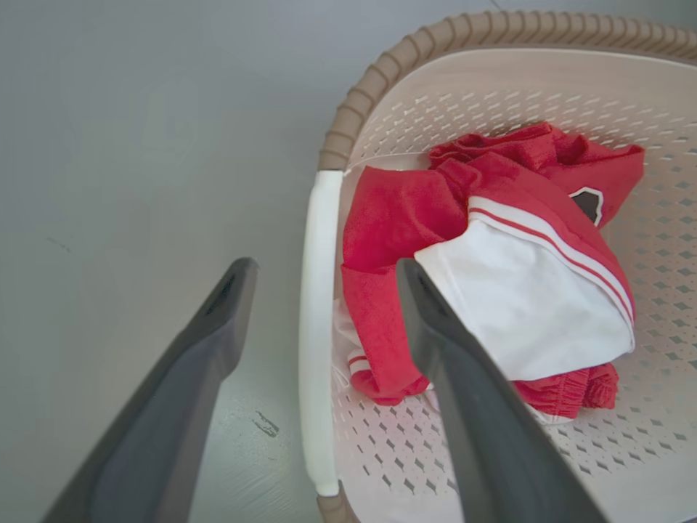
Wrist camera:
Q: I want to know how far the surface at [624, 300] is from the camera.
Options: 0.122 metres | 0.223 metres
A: 0.223 metres
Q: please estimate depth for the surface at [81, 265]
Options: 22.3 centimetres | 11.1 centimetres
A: 22.3 centimetres
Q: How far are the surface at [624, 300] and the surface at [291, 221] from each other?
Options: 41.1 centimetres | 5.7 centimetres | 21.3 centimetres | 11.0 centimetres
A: 21.3 centimetres
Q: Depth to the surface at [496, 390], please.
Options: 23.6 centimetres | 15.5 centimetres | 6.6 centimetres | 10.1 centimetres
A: 6.6 centimetres
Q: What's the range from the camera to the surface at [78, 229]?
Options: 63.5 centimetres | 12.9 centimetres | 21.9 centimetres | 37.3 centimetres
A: 21.9 centimetres
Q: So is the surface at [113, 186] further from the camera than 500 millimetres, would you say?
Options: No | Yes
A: No
